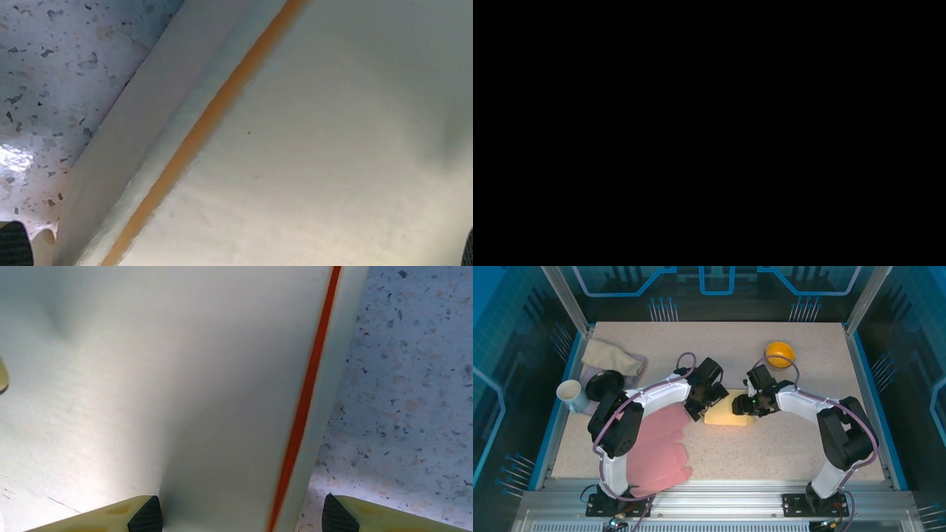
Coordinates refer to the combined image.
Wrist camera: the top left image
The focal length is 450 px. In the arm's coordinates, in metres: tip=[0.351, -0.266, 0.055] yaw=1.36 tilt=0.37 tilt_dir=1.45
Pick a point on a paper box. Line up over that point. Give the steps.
Paper box: at (357, 117)
Where the gripper would land: (242, 240)
Error right in the picture ~ 0.024 m
Error up in the picture ~ 0.025 m
Picture right, in the arm's axes = (cos(yaw), sin(yaw)) = (cos(1.36), sin(1.36)) = (0.209, 0.978)
Picture up, in the arm's axes = (-sin(yaw), cos(yaw)) = (-0.978, 0.209)
Move = error right * picture right + error up * picture up = 0.024 * (0.209, 0.978) + 0.025 * (-0.978, 0.209) = (-0.019, 0.029) m
Goal = tip + move = (0.351, -0.266) + (-0.019, 0.029) = (0.332, -0.237) m
Distance to move = sqrt((-0.019)**2 + 0.029**2) = 0.035 m
Lined up before the move (within 0.02 m)? 0.035 >= 0.02, so no
